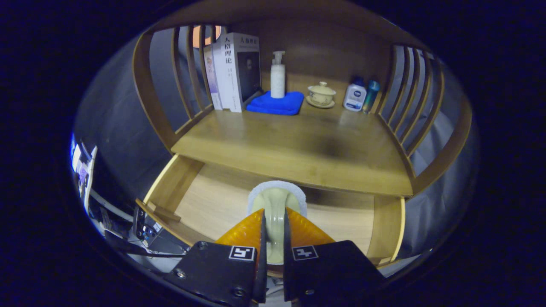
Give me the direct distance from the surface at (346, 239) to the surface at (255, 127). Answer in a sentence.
The estimated distance from the surface at (255, 127) to the surface at (346, 239) is 0.35 m.

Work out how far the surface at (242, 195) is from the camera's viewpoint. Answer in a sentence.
The surface at (242, 195) sits 0.29 m from the camera.

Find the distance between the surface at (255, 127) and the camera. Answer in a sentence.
The surface at (255, 127) lies at roughly 0.30 m from the camera.

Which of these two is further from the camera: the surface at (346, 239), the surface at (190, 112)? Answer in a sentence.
Given the surface at (346, 239) and the surface at (190, 112), the farther one from the lens is the surface at (190, 112).

